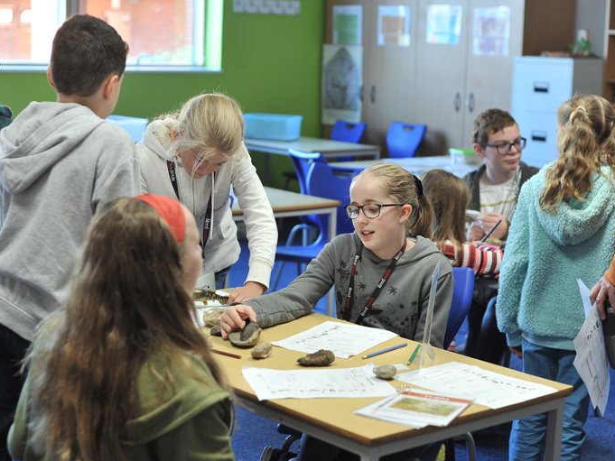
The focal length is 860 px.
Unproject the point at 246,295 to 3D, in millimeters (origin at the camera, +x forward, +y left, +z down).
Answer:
(2247, 160, 169)

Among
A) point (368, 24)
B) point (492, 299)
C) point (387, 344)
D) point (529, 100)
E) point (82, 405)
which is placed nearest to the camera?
point (82, 405)

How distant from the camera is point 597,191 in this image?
2.21 m

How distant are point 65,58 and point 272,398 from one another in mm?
773

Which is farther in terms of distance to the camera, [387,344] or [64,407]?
[387,344]

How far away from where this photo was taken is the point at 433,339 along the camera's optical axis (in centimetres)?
210

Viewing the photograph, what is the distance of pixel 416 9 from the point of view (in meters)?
7.06

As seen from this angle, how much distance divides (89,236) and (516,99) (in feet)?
18.3

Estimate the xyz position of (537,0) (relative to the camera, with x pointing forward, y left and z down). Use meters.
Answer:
(6.34, -1.70, -1.70)

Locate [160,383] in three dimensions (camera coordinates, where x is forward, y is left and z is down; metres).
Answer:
(1.14, 0.19, 0.20)

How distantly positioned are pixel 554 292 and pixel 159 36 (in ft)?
17.5

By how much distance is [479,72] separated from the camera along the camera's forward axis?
6.69m

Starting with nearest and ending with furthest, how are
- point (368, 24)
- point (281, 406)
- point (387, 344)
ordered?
point (281, 406) → point (387, 344) → point (368, 24)

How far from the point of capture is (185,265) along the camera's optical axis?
126cm

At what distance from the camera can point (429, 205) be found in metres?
2.47

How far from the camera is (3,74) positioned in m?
6.02

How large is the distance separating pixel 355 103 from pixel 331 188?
3446mm

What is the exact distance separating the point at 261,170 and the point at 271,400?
6040 millimetres

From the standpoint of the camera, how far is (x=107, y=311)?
1149 millimetres

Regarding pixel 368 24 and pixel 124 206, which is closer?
pixel 124 206

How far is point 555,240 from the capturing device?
227 cm

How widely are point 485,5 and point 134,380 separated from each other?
5.93m

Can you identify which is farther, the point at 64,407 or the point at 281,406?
the point at 281,406
